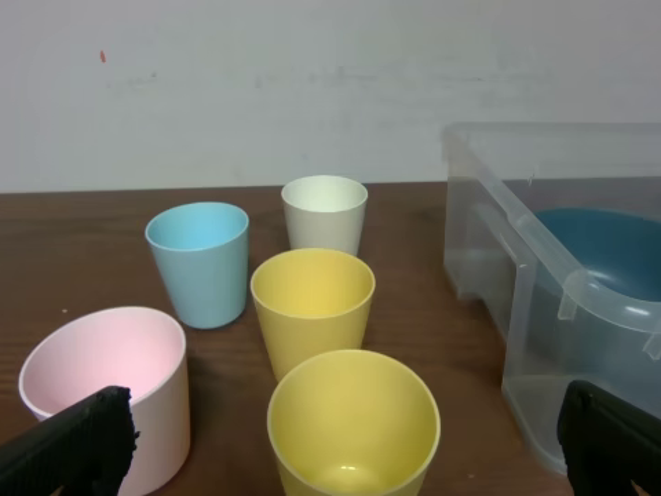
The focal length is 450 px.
Between the spot at pixel (243,277) and the spot at pixel (116,334), the object deeper in the scene is the spot at pixel (243,277).
The camera sees the spot at pixel (394,281) at a depth of 42.0 centimeters.
Of the spot at pixel (193,269) and the spot at pixel (426,36), the shallower in depth is the spot at pixel (193,269).
